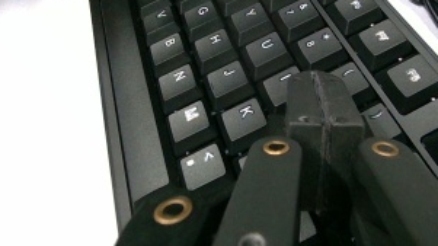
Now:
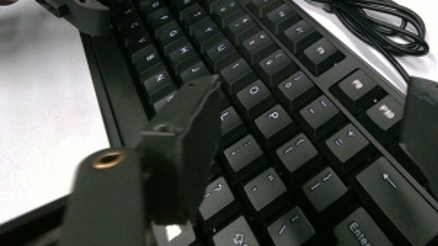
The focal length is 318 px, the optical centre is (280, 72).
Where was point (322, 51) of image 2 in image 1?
[416, 77]
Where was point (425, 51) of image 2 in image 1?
out of view
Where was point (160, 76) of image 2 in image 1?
[182, 74]
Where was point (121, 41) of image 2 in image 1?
[137, 10]
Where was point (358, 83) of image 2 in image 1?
out of view
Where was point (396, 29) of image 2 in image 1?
out of view
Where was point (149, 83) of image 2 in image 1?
[166, 82]
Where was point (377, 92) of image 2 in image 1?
out of view
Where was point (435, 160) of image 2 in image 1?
on the gripper
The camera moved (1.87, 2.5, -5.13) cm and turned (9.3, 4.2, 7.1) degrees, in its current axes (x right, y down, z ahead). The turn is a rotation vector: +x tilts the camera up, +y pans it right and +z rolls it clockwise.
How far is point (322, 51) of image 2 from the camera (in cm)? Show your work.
Same point in image 1: (416, 77)
Lens distortion: small
With the camera's turn undone = (416, 77) rotated by (-9.3, -4.2, -7.1) degrees = (393, 113)
Shift in x = 393 − 322 = 71 px
Pixels from centre = 393 − 280 = 113 px
Depth = (focal length × move right − pixels from centre × move ahead) / shift = (318 × 1.87 − 113 × (-5.13)) / 71 = (594.66 − (-579.69)) / 71 = 1174.35 / 71 = 16.5 cm
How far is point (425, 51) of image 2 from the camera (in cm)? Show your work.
Same point in image 1: out of view, so can't triangulate
Depth ≈ 16.5 cm
